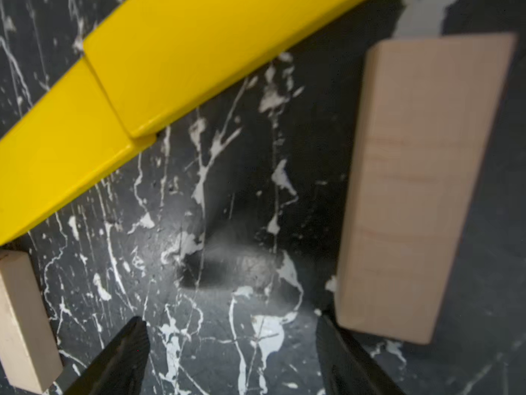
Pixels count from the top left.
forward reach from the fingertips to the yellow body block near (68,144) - 14 mm.
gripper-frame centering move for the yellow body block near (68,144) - Left by 53 mm and up by 63 mm.
